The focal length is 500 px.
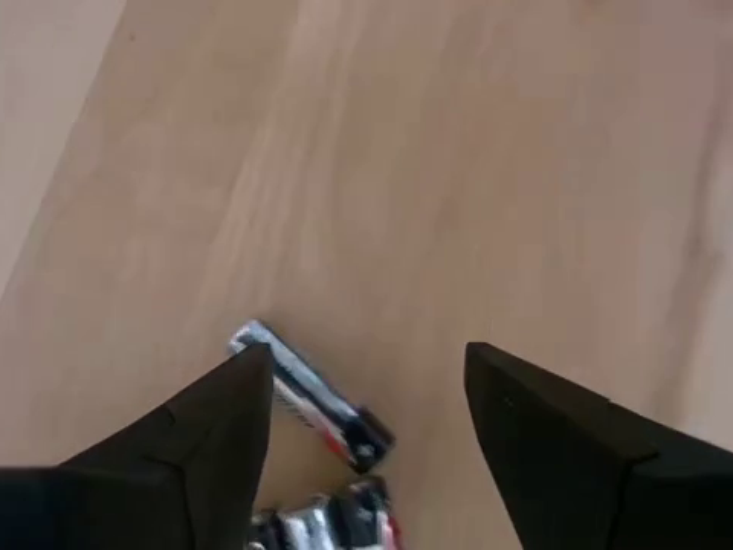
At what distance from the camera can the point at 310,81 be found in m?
0.14

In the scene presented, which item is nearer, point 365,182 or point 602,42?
point 365,182

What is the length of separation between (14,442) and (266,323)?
0.228ft

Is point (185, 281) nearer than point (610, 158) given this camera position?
Yes

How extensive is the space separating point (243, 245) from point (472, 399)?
0.237ft

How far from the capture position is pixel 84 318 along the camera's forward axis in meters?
0.12

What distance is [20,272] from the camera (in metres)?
0.12

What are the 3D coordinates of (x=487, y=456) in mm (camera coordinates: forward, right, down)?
(97, 23, 35)

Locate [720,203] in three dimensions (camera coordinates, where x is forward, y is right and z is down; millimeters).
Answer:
(169, 114, -23)

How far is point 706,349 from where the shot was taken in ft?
0.53

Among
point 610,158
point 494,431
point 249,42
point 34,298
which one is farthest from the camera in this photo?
point 610,158

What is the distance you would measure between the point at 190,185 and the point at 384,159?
0.184ft

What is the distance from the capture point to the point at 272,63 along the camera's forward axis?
14.3 centimetres

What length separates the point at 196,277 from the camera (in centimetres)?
13.1

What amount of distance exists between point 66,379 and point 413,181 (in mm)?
109

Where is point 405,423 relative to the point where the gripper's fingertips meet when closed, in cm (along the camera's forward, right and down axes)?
(2.8, 0.9, 2.1)

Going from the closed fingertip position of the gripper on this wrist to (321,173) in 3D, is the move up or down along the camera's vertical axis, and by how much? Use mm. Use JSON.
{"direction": "up", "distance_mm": 49}

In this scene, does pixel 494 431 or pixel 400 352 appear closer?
pixel 494 431

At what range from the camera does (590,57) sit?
166 millimetres

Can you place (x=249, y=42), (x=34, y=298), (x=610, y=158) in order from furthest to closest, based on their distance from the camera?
(x=610, y=158) > (x=249, y=42) > (x=34, y=298)

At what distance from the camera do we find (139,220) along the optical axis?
12.9 cm

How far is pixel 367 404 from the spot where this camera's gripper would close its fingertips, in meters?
0.03

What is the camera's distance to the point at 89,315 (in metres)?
0.12

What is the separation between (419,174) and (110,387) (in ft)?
0.34

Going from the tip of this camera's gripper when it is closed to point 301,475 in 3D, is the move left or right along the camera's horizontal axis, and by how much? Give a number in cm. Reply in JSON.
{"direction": "left", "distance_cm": 1.8}

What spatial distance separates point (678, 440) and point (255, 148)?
0.12 meters

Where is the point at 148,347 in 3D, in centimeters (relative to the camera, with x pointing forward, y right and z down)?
(12.6, -5.7, 1.9)
